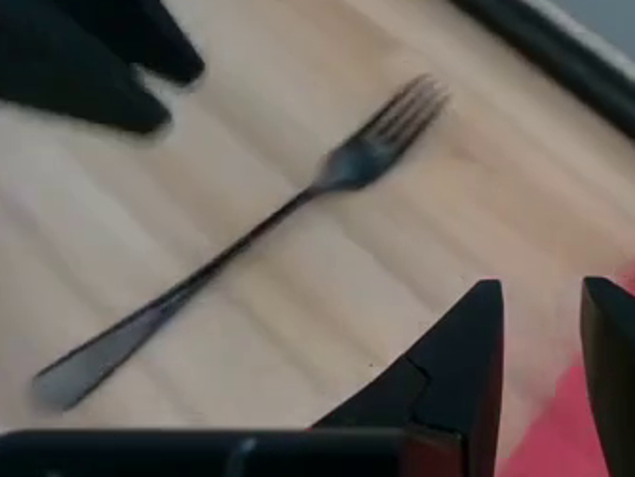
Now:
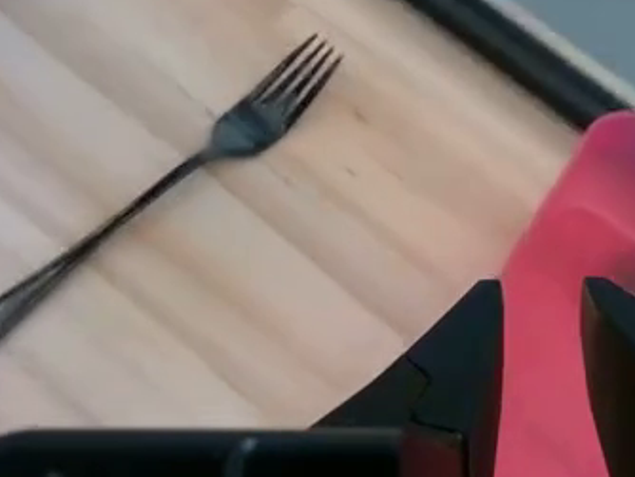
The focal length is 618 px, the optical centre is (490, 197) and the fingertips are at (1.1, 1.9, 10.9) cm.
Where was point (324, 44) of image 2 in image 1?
[431, 84]
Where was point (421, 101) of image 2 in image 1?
[522, 142]
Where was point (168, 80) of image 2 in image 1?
[286, 117]
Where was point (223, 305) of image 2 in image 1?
[329, 330]
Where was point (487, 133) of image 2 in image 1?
[587, 177]
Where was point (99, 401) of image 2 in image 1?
[216, 414]
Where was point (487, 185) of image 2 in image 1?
[586, 228]
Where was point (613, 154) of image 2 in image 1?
out of view
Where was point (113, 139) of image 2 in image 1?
[237, 171]
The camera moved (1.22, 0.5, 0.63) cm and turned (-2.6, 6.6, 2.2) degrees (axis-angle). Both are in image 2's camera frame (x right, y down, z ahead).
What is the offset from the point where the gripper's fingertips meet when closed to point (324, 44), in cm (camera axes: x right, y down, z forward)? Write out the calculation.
Match in image 1: (431, 84)
Lens distortion: small
Corrected for the turn = (431, 84) rotated by (2.6, -6.6, -2.2) degrees = (352, 56)
Shift in x = 352 - 324 = 28 px
Pixels from centre = 352 - 490 = -138 px
Depth = (focal length * move right - pixels from centre * move ahead) / shift = (618 * 1.22 - (-138) * 0.63) / 28 = (753.96 - (-86.94)) / 28 = 840.9 / 28 = 30.0 cm
Right of the camera = (x - centre x) * depth / focal length = (324 - 490) * 30.0 / 618 = -8.1 cm
Down from the camera = (y - centre y) * depth / focal length = (44 - 197) * 30.0 / 618 = -7.4 cm
Offset = (right, down, depth) - fingertips = (-8.1, -7.4, 30.0) - (1.1, 1.9, 10.9) = (-9.2, -9.3, 19.1) cm
If I closed now, would that point be between the fingertips? no
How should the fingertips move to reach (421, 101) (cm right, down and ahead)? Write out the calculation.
Match in image 1: (522, 142)
Lens distortion: small
Corrected for the turn = (522, 142) rotated by (2.6, -6.6, -2.2) degrees = (448, 114)
Shift in x = 448 - 421 = 27 px
Pixels from centre = 448 - 490 = -42 px
Depth = (focal length * move right - pixels from centre * move ahead) / shift = (618 * 1.22 - (-42) * 0.63) / 27 = (753.96 - (-26.46)) / 27 = 780.42 / 27 = 28.9 cm
Right of the camera = (x - centre x) * depth / focal length = (421 - 490) * 28.9 / 618 = -3.2 cm
Down from the camera = (y - centre y) * depth / focal length = (101 - 197) * 28.9 / 618 = -4.5 cm
Offset = (right, down, depth) - fingertips = (-3.2, -4.5, 28.9) - (1.1, 1.9, 10.9) = (-4.3, -6.4, 18.0) cm
If I closed now, would that point be between the fingertips? no
